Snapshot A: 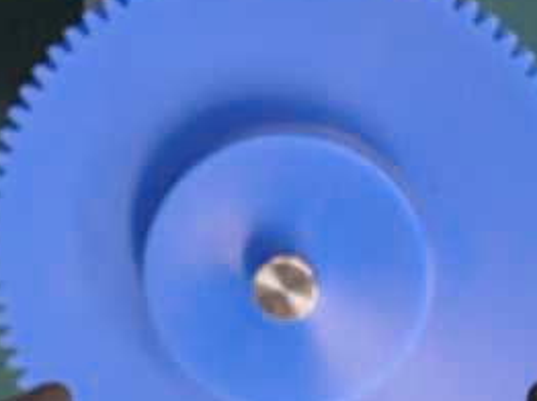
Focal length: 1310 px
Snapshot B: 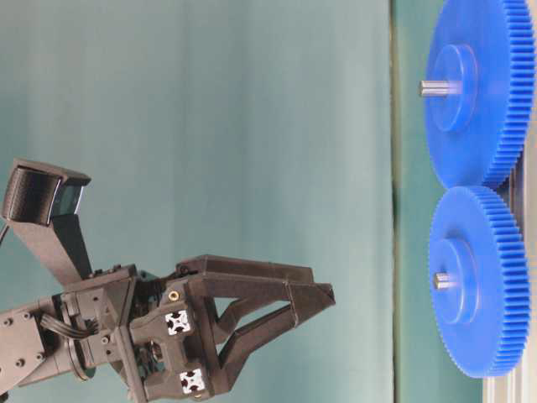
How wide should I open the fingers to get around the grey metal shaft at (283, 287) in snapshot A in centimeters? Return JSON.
{"estimate_cm": 1.2}
